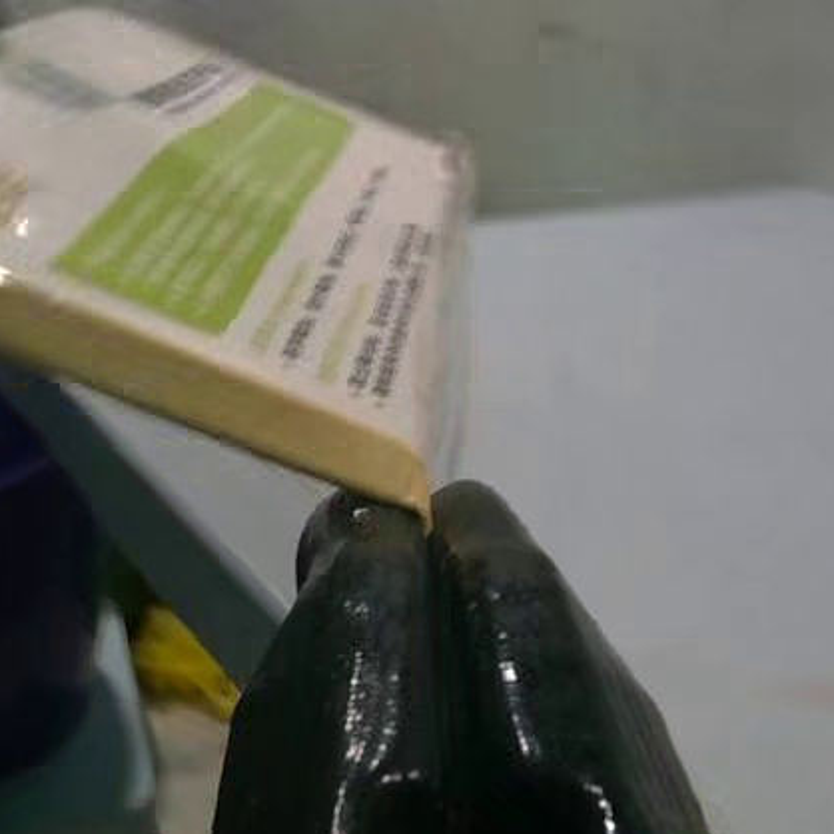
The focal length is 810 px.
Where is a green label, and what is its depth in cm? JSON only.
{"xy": [190, 234], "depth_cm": 11.2}
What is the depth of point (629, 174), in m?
0.906
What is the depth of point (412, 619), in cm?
6.8
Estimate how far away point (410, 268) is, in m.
0.135
